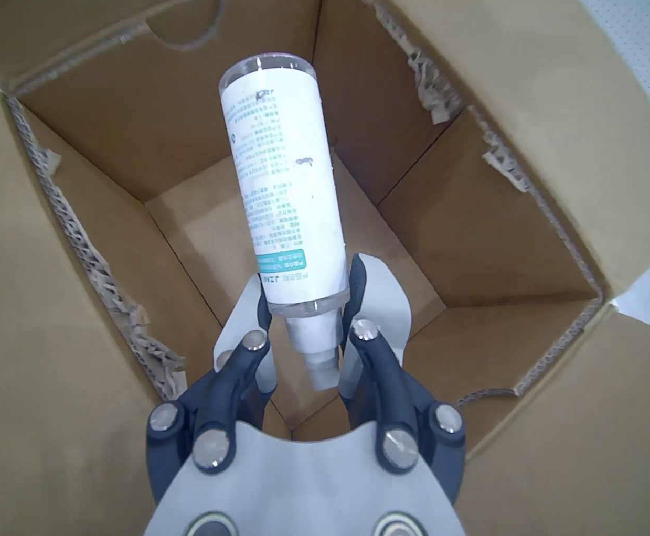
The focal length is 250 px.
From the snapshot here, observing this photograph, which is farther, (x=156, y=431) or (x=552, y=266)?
(x=552, y=266)

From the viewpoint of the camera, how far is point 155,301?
15.2cm

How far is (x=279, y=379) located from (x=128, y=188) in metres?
0.242

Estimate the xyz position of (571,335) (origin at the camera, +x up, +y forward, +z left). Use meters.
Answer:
(-0.039, 0.140, -0.139)

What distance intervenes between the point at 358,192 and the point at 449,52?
15.7cm

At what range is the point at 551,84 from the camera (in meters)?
0.149

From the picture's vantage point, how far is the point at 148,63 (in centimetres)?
15.8

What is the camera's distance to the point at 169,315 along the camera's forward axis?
16.0cm

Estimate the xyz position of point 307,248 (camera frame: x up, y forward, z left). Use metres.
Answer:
(0.006, 0.093, 0.007)

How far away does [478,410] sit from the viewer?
13.8 centimetres

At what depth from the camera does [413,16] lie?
148 millimetres

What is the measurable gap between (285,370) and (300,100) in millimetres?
237

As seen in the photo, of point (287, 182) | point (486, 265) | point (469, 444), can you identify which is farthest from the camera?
point (486, 265)

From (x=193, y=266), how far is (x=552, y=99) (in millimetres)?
316

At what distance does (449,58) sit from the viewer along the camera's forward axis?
0.149m

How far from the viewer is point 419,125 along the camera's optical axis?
0.616 feet

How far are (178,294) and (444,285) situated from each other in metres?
0.254

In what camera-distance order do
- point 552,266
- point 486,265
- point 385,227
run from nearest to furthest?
point 552,266 < point 486,265 < point 385,227

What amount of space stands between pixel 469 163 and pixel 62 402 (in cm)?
25.4

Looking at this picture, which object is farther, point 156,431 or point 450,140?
point 450,140

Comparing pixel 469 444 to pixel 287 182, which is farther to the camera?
pixel 469 444

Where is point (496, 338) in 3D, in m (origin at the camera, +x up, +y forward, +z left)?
(-0.052, 0.182, -0.122)

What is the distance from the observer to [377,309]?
9.6cm
